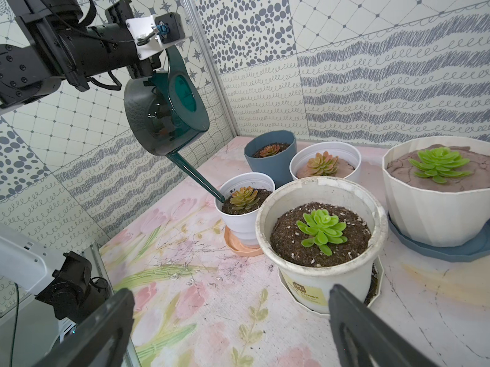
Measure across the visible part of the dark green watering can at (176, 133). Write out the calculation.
Real size ~ 14.8 cm
Edge pixels: (145, 148), (208, 119)
Apparent size = sqrt((208 - 145)**2 + (148 - 119)**2) = 69 px
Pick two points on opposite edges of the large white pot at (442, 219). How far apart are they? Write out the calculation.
Real size ~ 16.3 cm
Edge pixels: (449, 136), (452, 246)
Apparent size = sqrt((452 - 449)**2 + (246 - 136)**2) = 110 px
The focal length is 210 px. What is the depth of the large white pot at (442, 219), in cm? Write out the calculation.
Depth = focal length * real size / apparent size = 210 * 16.3 / 110 = 31.1 cm
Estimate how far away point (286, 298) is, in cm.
35.9
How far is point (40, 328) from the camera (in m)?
0.508
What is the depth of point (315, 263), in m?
0.275
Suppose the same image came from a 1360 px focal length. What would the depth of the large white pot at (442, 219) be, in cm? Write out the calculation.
Depth = focal length * real size / apparent size = 1360 * 16.3 / 110 = 201.5 cm
